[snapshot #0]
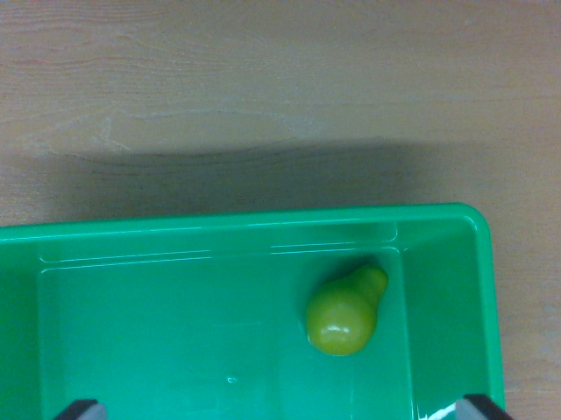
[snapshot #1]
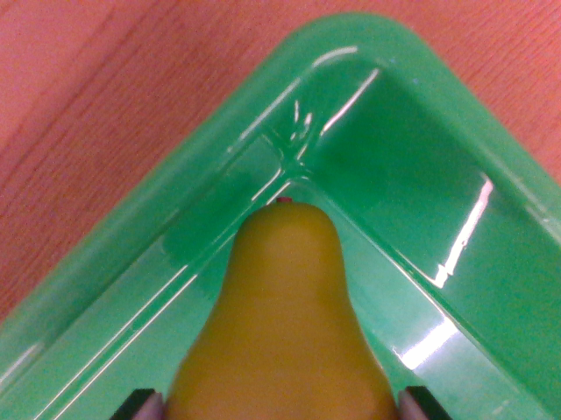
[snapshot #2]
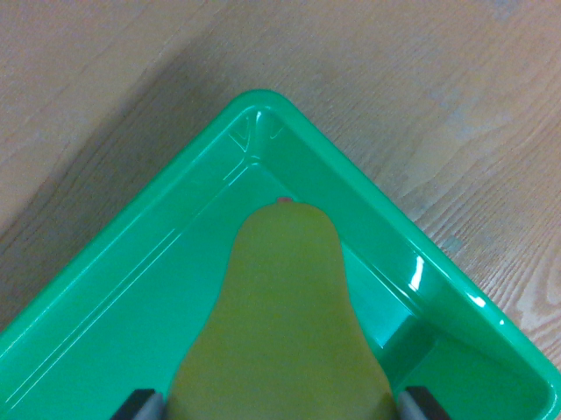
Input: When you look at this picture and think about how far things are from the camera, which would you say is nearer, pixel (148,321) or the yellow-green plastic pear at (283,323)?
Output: yellow-green plastic pear at (283,323)
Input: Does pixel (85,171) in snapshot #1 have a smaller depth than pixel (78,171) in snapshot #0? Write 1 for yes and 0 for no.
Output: 1
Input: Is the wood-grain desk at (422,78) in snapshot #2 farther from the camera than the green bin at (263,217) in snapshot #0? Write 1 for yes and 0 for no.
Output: 1
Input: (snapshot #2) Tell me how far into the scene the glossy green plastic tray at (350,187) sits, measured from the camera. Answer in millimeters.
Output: 326
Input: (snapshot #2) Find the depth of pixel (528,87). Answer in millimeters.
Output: 466
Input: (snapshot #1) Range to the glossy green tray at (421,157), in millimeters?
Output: 159
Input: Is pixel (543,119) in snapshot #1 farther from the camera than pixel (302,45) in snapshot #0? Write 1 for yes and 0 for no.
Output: 0
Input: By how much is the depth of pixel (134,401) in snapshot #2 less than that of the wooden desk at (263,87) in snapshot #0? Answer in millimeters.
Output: 390
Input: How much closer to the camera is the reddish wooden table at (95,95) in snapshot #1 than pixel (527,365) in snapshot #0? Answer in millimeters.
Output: 290
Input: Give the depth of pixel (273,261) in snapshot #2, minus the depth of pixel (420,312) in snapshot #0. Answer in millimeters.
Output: -357
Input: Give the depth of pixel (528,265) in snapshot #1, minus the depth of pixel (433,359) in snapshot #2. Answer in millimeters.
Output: -296
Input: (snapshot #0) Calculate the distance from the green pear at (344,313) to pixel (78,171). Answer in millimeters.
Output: 279
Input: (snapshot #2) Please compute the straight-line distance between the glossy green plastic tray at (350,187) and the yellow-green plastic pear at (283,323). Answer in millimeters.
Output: 204
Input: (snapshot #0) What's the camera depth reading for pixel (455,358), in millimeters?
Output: 444
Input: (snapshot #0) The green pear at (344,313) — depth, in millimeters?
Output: 457
